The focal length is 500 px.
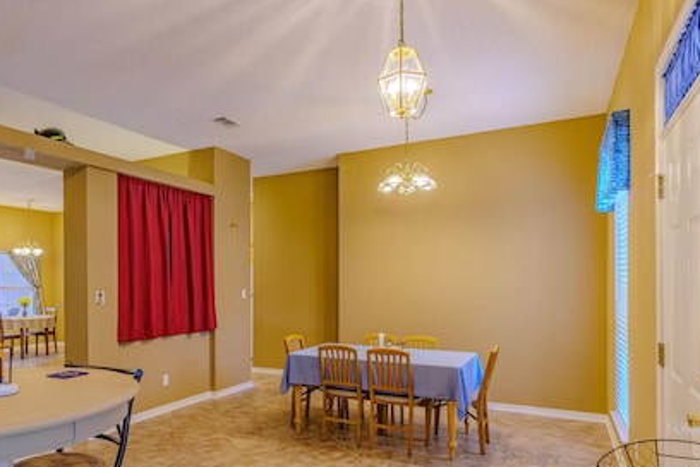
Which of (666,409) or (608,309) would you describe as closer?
(666,409)

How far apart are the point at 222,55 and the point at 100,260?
2.16 meters

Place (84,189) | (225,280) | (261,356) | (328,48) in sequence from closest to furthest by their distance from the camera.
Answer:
(328,48) → (84,189) → (225,280) → (261,356)

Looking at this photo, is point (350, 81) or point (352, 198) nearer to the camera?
point (350, 81)

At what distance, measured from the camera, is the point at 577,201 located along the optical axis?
5.31 metres

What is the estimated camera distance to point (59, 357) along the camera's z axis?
8.11m

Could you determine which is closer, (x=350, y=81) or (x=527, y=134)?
(x=350, y=81)

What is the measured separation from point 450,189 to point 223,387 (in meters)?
3.49

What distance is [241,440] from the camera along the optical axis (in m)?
4.06

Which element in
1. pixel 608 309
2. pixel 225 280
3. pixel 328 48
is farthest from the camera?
pixel 225 280

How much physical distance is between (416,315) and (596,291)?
5.82 ft

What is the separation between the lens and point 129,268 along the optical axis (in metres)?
4.59

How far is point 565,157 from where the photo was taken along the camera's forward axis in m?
5.38

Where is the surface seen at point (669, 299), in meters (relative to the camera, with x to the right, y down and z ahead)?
(1.36, 0.30, 2.35)

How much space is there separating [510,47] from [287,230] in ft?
13.5

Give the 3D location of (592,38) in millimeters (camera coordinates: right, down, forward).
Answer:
(1564, -1264, 3697)

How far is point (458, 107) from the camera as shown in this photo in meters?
4.83

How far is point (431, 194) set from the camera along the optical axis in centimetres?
588

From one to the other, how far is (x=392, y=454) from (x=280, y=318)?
136 inches

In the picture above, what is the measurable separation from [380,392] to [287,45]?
8.88 feet

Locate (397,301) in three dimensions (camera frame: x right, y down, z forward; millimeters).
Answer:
(519, 810, 5915)

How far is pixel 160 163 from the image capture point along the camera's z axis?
6171 mm

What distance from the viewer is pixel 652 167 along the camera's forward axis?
2772 mm
